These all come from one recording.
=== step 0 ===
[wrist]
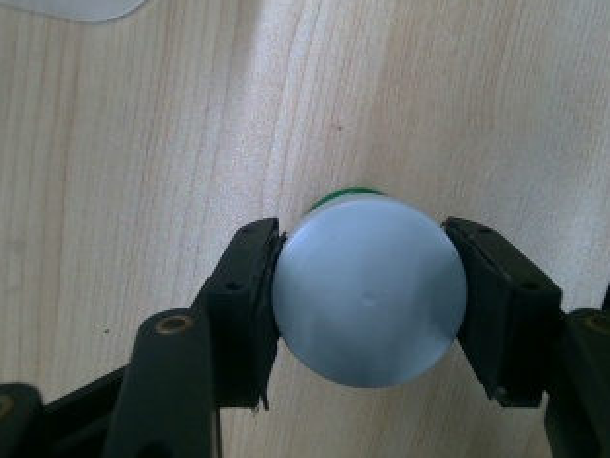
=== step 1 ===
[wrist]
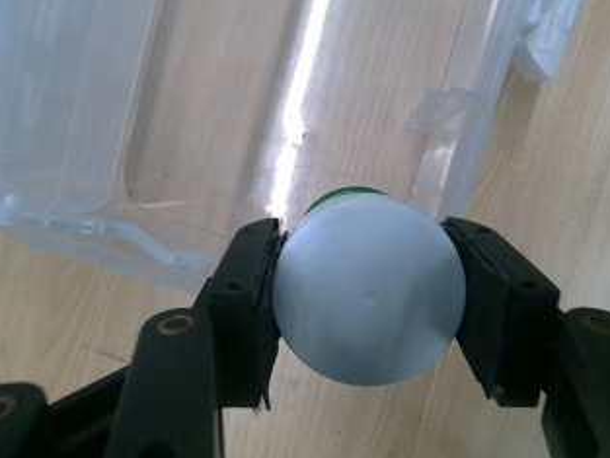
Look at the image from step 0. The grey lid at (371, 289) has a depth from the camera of 76 mm.
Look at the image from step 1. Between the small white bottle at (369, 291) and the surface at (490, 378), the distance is 27 mm.
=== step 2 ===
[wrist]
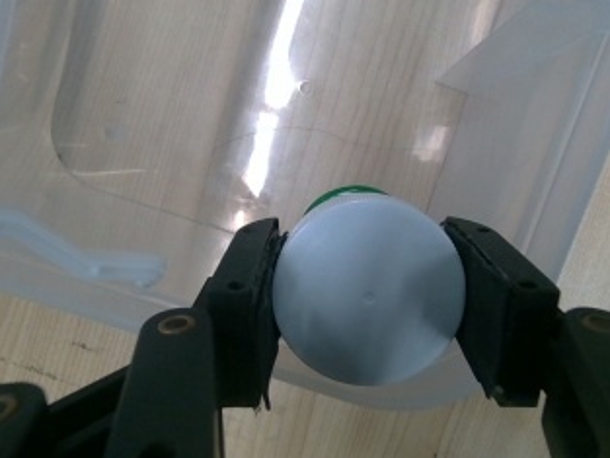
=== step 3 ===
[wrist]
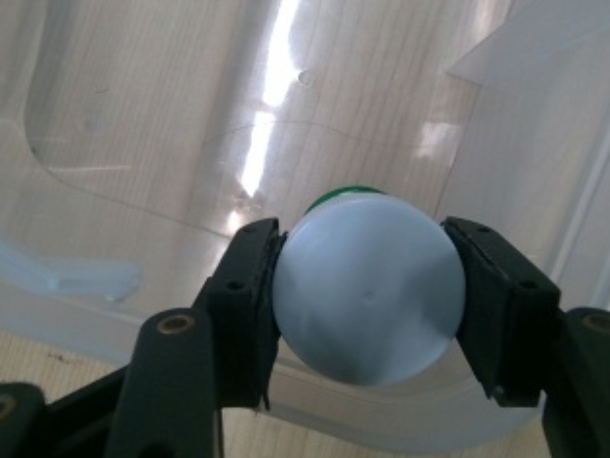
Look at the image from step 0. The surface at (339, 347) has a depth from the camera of 76 mm.
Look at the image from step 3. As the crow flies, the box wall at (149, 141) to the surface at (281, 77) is 60 mm.
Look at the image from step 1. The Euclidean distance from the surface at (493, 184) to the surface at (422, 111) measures 59 mm.
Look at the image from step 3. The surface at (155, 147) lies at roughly 176 mm from the camera.
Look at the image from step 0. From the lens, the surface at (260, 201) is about 139 mm away.
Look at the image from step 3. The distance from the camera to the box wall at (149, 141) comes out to 176 mm.
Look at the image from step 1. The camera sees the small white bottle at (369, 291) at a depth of 80 mm.
